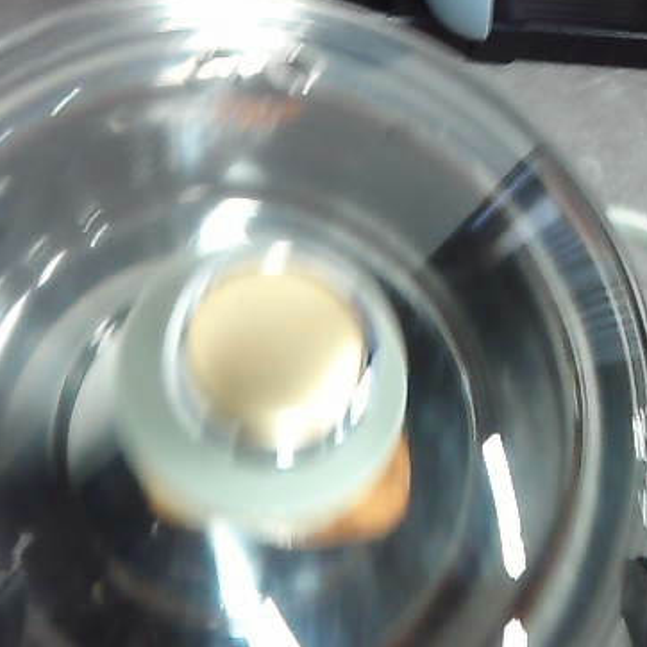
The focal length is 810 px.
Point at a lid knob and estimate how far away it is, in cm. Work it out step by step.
Position in the image: (270, 392)
Opposite edges: (207, 295), (344, 415)
Span in the image = sqrt((344 - 207)**2 + (415 - 295)**2) = 182 px
Real span ~ 3.9 cm
Depth = focal length * real span / span in the image = 810 * 3.9 / 182 = 17.4 cm
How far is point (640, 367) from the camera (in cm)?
24.9
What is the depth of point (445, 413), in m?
0.326
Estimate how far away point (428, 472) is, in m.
0.320
